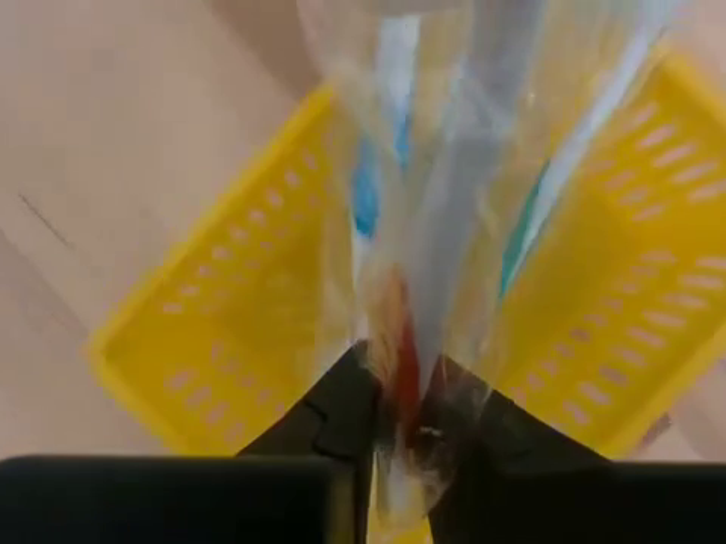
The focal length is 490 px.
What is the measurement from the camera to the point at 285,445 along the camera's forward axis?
0.061 m

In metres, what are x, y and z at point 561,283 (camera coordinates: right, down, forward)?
(0.066, 0.004, 0.164)

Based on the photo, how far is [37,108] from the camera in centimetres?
17.9

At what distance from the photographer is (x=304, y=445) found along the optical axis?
0.061 meters

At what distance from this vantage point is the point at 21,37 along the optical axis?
0.178m

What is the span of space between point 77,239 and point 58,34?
76 millimetres

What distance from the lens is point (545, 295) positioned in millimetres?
164

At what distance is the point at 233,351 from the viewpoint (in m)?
0.160

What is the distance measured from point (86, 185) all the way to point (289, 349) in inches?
3.85

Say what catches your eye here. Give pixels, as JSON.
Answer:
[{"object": "clear-wrapped toothbrush", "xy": [436, 180]}]

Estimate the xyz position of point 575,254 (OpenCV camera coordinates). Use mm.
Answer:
(70, -6, 163)

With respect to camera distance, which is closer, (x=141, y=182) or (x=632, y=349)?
(x=632, y=349)

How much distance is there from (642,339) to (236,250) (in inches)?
4.57

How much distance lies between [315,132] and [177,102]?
0.082 meters

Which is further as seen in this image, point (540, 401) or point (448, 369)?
point (540, 401)

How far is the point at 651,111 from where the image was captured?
13.7 centimetres

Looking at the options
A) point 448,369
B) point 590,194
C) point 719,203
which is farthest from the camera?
point 590,194

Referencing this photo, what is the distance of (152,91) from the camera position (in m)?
0.178
